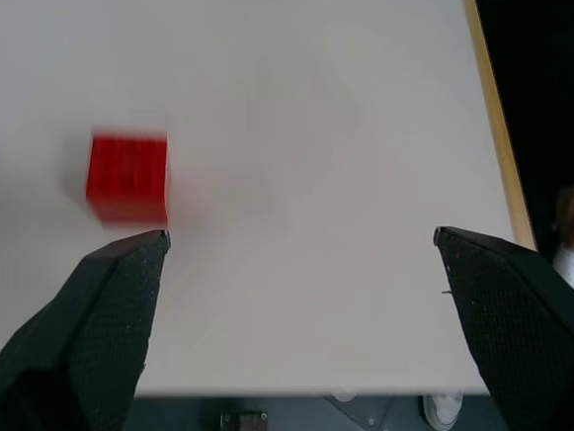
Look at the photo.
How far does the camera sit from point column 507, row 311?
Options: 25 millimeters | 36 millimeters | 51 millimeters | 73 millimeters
73 millimeters
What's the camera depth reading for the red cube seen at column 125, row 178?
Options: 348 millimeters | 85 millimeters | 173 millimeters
173 millimeters
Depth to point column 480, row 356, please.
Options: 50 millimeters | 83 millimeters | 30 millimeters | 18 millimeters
83 millimeters
